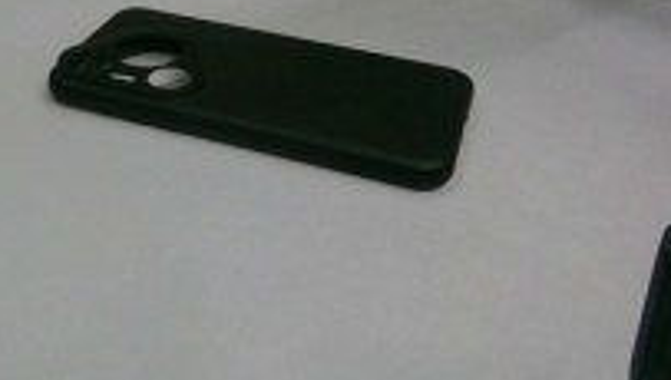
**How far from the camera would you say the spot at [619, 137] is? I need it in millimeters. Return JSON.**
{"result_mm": 306}

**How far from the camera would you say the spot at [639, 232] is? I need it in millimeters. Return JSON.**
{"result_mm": 260}

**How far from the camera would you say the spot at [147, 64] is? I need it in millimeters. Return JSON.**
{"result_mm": 296}

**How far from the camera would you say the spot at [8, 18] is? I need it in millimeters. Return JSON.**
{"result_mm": 334}

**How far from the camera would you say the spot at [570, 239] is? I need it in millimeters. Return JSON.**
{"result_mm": 253}

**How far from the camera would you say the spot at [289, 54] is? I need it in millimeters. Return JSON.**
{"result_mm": 310}

